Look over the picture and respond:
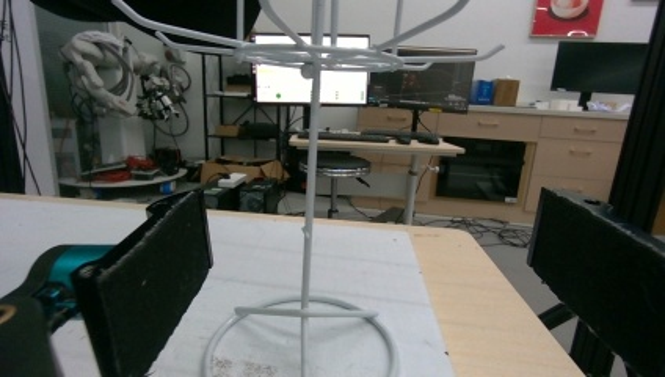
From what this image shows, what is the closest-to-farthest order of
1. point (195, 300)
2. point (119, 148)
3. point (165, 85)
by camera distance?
point (195, 300)
point (119, 148)
point (165, 85)

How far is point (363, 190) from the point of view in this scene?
2.67 metres

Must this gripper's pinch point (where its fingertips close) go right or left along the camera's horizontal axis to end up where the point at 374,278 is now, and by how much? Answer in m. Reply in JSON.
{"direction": "right", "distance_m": 0.034}

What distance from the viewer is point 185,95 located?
3381 millimetres

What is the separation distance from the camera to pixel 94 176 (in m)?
2.64

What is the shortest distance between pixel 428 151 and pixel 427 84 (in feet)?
1.57

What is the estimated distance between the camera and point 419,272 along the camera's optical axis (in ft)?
1.22

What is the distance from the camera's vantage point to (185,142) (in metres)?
3.45

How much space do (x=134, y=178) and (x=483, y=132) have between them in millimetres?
2738

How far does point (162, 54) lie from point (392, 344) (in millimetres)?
3782

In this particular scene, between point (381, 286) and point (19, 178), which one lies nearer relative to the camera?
point (381, 286)

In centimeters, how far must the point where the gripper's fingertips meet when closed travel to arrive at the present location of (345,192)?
258.7

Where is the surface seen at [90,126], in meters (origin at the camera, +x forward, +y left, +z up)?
(2.678, 1.918, 0.484)

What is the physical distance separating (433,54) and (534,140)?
46.70 inches

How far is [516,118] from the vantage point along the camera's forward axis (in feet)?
7.98

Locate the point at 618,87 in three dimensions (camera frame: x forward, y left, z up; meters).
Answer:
(2.571, -2.176, 0.763)

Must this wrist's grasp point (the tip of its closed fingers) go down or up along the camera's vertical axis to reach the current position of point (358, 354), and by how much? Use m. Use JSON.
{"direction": "down", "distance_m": 0.113}

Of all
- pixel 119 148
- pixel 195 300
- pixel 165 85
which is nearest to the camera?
pixel 195 300

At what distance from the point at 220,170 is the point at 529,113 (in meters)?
2.35

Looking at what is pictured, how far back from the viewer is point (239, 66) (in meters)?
3.33

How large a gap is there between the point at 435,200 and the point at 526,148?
74.7cm

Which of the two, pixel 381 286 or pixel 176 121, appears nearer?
pixel 381 286

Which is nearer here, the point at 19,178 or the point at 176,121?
the point at 19,178

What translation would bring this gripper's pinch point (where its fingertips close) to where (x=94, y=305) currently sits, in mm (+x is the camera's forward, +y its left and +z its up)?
(-61, 45, -11)

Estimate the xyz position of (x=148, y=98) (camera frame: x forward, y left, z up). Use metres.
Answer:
(2.824, 1.535, 0.745)

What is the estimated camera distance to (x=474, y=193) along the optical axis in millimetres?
2643

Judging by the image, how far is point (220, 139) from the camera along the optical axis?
3.44 meters
